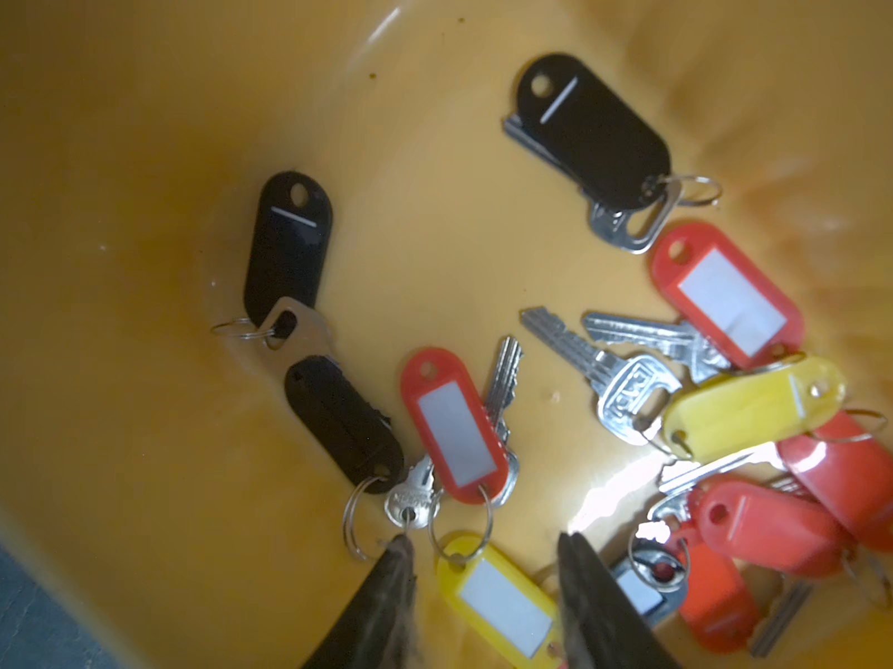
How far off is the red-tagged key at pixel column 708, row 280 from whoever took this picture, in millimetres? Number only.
107
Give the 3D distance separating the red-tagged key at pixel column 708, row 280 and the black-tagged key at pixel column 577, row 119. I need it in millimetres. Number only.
57
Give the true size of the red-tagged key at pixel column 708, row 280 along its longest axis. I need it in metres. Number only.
0.048
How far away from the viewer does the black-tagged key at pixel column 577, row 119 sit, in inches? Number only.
4.2
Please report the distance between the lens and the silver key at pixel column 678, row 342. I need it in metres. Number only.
0.113
